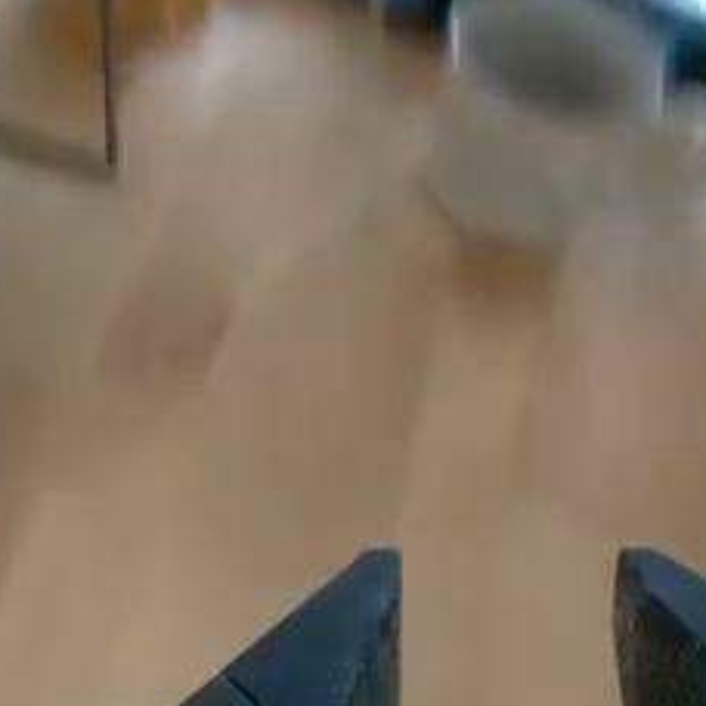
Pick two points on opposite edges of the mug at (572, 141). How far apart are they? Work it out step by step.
True size ~ 11.9 cm
Edges: (556, 239), (597, 1)
Size in the image = sqrt((597 - 556)**2 + (239 - 1)**2) = 242 px
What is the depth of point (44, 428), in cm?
41.8
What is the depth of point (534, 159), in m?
0.467
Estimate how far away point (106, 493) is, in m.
0.408
